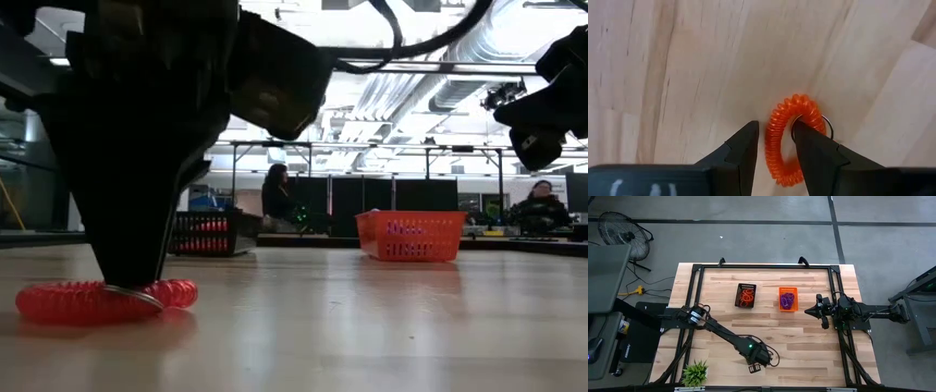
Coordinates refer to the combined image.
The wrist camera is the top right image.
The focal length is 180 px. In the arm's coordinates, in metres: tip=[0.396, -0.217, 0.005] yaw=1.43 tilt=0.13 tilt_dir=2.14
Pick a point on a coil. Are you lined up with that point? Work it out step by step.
Coil: pixel (772, 135)
Spot straight below the gripper: (779, 130)
Gap right in the image ≈ -0.005 m
Gap up in the image ≈ 0.000 m
Image right, in the arm's axes = (cos(yaw), sin(yaw)) = (cos(1.43), sin(1.43)) = (0.140, 0.990)
Image up, in the arm's axes = (-sin(yaw), cos(yaw)) = (-0.990, 0.140)
Move = gap right × image right + gap up × image up = -0.005 × (0.140, 0.990) + 0.000 × (-0.990, 0.140) = (-0.001, -0.005) m
Goal = tip + move = (0.396, -0.217) + (-0.001, -0.005) = (0.395, -0.222) m
Distance to move = √((-0.001)² + (-0.005)²) = 0.005 m
Lined up (within 0.02 m)? 0.005 < 0.02, so yes
